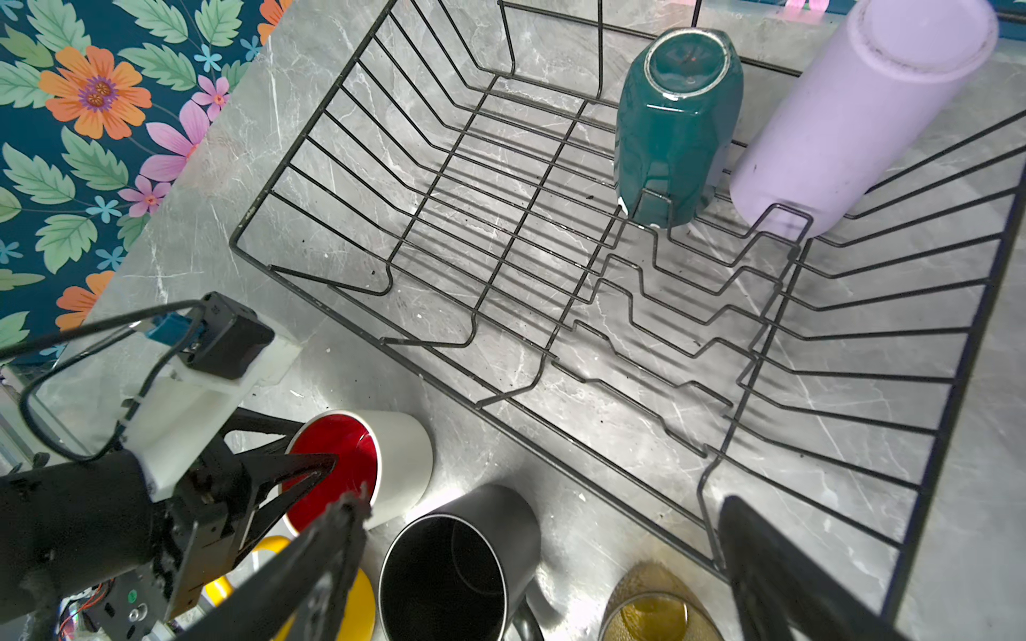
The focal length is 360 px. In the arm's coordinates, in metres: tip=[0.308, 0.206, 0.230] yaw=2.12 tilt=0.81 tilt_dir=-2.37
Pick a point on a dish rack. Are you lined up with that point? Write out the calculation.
Dish rack: pixel (489, 270)
Spot straight below the gripper: (594, 459)
Offset right in the image ≈ -0.093 m
Offset up in the image ≈ 0.165 m
Image right, in the arm's axes = (cos(yaw), sin(yaw)) = (cos(2.12), sin(2.12)) = (-0.522, 0.853)
Image up, in the arm's axes = (-sin(yaw), cos(yaw)) = (-0.853, -0.522)
Move = offset right × image right + offset up × image up = -0.093 × (-0.522, 0.853) + 0.165 × (-0.853, -0.522) = (-0.092, -0.165) m
New position = tip + move = (0.308, 0.206) + (-0.092, -0.165) = (0.216, 0.041) m
Length of the move = √((-0.092)² + (-0.165)²) = 0.189 m
Lined up (within 0.02 m)? 0.189 ≥ 0.02, so no
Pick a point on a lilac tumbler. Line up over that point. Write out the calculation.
Lilac tumbler: pixel (899, 59)
Spot straight below the gripper: (594, 459)
Offset right in the image ≈ 0.164 m
Offset up in the image ≈ 0.174 m
Image right, in the arm's axes = (cos(yaw), sin(yaw)) = (cos(2.12), sin(2.12)) = (-0.522, 0.853)
Image up, in the arm's axes = (-sin(yaw), cos(yaw)) = (-0.853, -0.522)
Move = offset right × image right + offset up × image up = 0.164 × (-0.522, 0.853) + 0.174 × (-0.853, -0.522) = (-0.234, 0.049) m
New position = tip + move = (0.308, 0.206) + (-0.234, 0.049) = (0.074, 0.255) m
Length of the move = √((-0.234)² + 0.049²) = 0.239 m
Lined up already (within 0.02 m)? 0.239 ≥ 0.02, so no
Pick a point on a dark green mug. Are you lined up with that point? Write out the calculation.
Dark green mug: pixel (678, 112)
Spot straight below the gripper: (594, 459)
Offset right in the image ≈ 0.069 m
Offset up in the image ≈ 0.183 m
Image right, in the arm's axes = (cos(yaw), sin(yaw)) = (cos(2.12), sin(2.12)) = (-0.522, 0.853)
Image up, in the arm's axes = (-sin(yaw), cos(yaw)) = (-0.853, -0.522)
Move = offset right × image right + offset up × image up = 0.069 × (-0.522, 0.853) + 0.183 × (-0.853, -0.522) = (-0.192, -0.037) m
New position = tip + move = (0.308, 0.206) + (-0.192, -0.037) = (0.116, 0.169) m
Length of the move = √((-0.192)² + (-0.037)²) = 0.196 m
Lined up (within 0.02 m)? 0.196 ≥ 0.02, so no
